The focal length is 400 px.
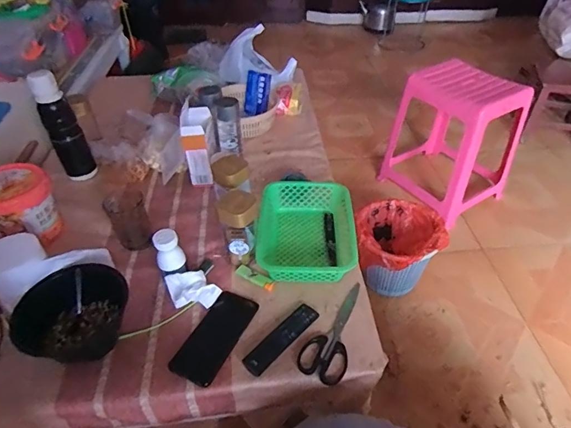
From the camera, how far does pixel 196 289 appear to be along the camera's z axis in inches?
27.43

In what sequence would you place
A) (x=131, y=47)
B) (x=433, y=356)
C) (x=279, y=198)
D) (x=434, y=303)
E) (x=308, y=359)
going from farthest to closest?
1. (x=131, y=47)
2. (x=434, y=303)
3. (x=433, y=356)
4. (x=279, y=198)
5. (x=308, y=359)

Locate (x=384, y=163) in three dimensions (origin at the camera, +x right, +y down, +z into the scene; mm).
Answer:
(398, -203, 1599)

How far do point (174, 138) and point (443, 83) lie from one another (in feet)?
2.89

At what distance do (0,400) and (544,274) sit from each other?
1438 millimetres

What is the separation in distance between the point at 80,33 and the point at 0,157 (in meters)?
0.83

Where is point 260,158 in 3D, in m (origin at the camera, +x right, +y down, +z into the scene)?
(-0.065, -0.143, 1.031)

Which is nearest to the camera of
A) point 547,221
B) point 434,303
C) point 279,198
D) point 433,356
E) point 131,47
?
point 279,198

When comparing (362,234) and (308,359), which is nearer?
(308,359)

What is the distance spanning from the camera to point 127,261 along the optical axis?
2.593ft

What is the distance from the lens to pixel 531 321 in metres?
1.16

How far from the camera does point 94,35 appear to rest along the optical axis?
1.65 m

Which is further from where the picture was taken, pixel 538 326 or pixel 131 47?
pixel 131 47

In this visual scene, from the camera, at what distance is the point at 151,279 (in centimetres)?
76.3

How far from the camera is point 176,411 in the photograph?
617 mm

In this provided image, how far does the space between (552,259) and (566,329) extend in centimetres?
26.4

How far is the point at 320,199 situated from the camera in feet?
2.89

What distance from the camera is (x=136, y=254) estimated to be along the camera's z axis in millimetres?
801

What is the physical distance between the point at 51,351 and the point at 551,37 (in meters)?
2.41

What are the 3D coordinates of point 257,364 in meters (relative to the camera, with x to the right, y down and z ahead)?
(-0.042, 0.228, 0.606)

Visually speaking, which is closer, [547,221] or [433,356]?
[433,356]

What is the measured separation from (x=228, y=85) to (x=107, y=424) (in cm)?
91.5

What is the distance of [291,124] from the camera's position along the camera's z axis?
1.14m
